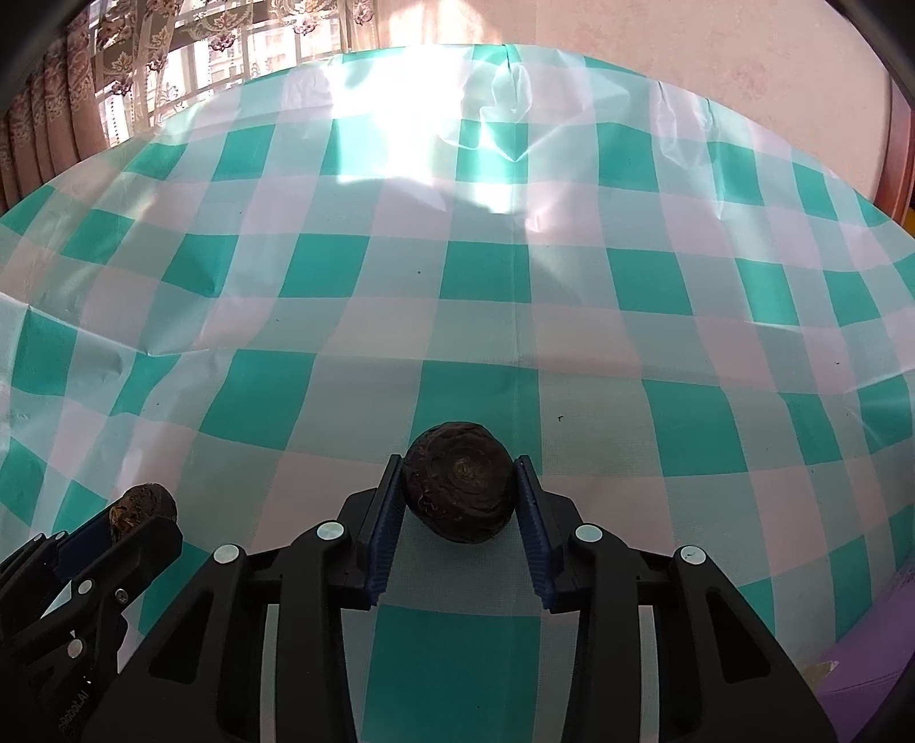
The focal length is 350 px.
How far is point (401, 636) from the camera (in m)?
0.096
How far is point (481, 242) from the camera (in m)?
0.236
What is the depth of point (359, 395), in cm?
16.4
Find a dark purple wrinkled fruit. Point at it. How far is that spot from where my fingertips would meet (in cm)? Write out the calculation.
Where the fingertips would meet: at (462, 476), depth ~ 12.9 cm
Dark purple wrinkled fruit: at (458, 478), depth ~ 10.6 cm
Ahead = object depth - fingertip depth = 10.6 - 12.9 = -2.3 cm
Right of the fingertips ~ -0.1 cm
Down from the fingertips ~ -0.6 cm
Total distance = sqrt(ahead**2 + right**2 + down**2) = sqrt((-2.3)**2 + (-0.1)**2 + (-0.6)**2) = 2.4 cm
